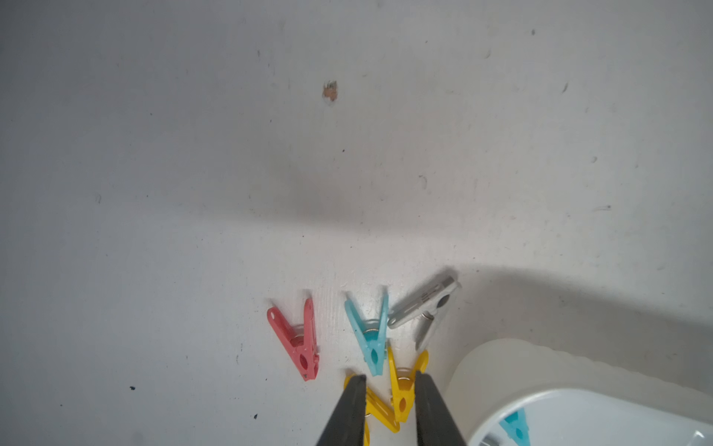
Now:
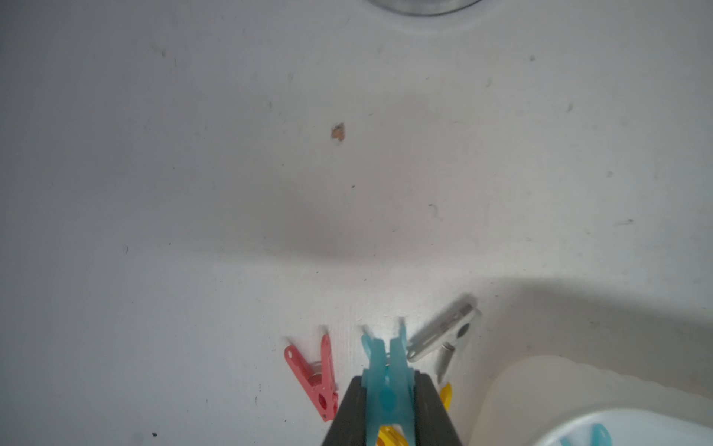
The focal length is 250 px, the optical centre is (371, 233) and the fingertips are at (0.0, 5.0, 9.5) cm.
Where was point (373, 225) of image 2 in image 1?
[362, 193]
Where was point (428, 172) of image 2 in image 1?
[420, 142]
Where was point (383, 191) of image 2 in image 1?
[373, 158]
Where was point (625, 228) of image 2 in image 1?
[603, 214]
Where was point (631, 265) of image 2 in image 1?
[604, 250]
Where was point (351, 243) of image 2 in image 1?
[338, 209]
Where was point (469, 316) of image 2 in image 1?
[450, 287]
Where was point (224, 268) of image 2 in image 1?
[207, 227]
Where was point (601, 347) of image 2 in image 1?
[567, 325]
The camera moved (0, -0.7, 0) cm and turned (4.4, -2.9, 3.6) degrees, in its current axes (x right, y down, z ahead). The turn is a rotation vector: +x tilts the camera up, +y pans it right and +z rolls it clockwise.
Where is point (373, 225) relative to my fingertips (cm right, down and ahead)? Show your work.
Match in image 1: (362, 193)
Lens distortion: small, but non-square pixels can throw off triangulation
Depth by eye ≈ 16.9 cm
Right of the camera = (x - centre x) * depth / focal length = (373 - 371) * 16.9 / 250 = 0.1 cm
Down from the camera = (y - centre y) * depth / focal length = (225 - 233) * 16.9 / 250 = -0.5 cm
From the fingertips = (right, down, depth) - fingertips = (0.1, -0.5, 16.9) - (0.0, 5.0, 9.5) = (0.1, -5.5, 7.4) cm
Is that point where the fingertips would close? no
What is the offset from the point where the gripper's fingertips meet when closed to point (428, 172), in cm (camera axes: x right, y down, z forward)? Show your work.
Match in image 1: (420, 142)
Lens distortion: small, but non-square pixels can throw off triangulation
Depth by eye ≈ 16.5 cm
Right of the camera ≈ 3.8 cm
Down from the camera ≈ -3.8 cm
From the fingertips = (right, down, depth) - fingertips = (3.8, -3.8, 16.5) - (0.0, 5.0, 9.5) = (3.8, -8.8, 7.0) cm
Is that point where the fingertips would close? no
